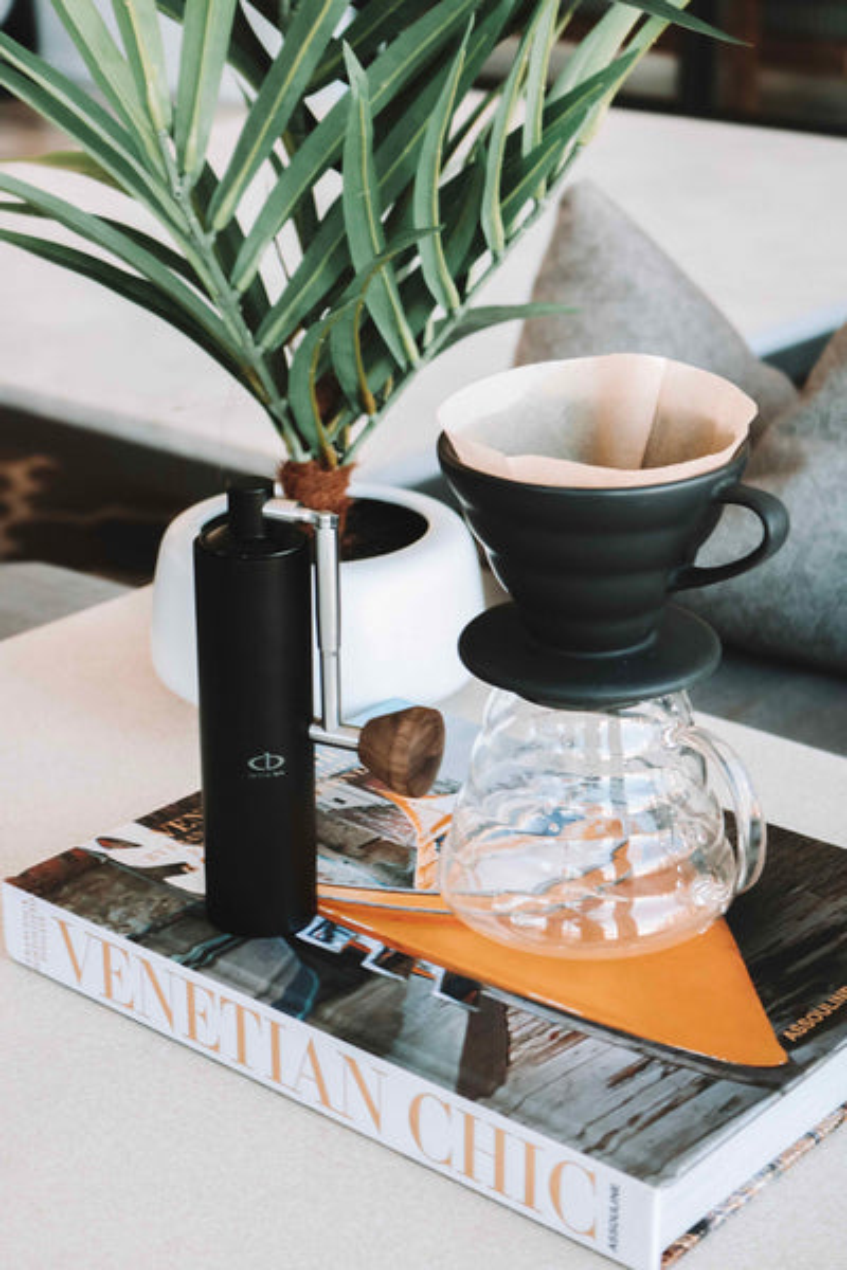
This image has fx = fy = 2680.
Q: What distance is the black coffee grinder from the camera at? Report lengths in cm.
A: 113.2
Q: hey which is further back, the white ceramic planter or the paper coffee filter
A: white ceramic planter
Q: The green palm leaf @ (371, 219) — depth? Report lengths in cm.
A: 127.4
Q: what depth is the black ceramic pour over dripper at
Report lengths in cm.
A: 106.6
